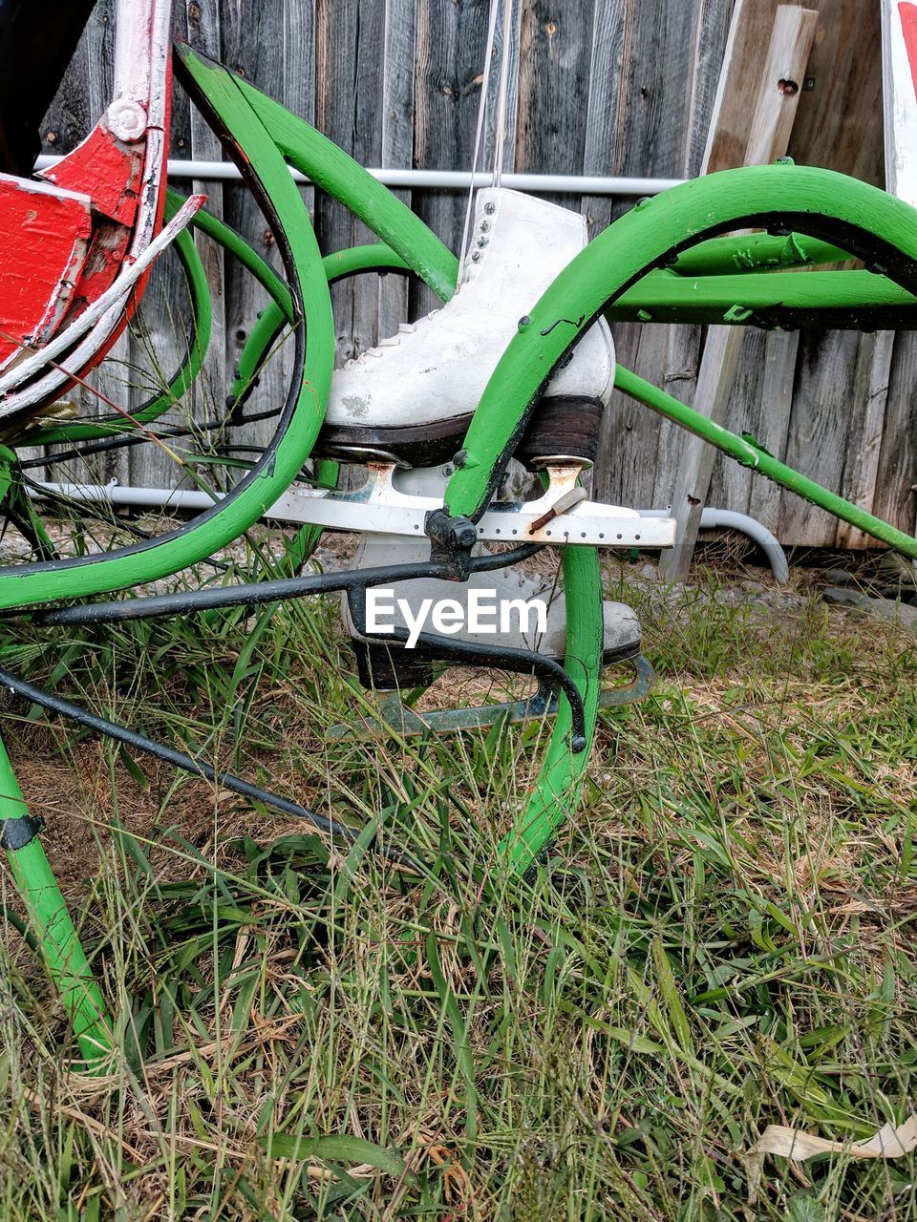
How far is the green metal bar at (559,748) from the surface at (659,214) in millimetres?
around 468 mm
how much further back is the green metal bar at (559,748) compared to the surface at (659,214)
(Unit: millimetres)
around 162 mm
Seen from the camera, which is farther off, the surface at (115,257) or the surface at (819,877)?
the surface at (819,877)
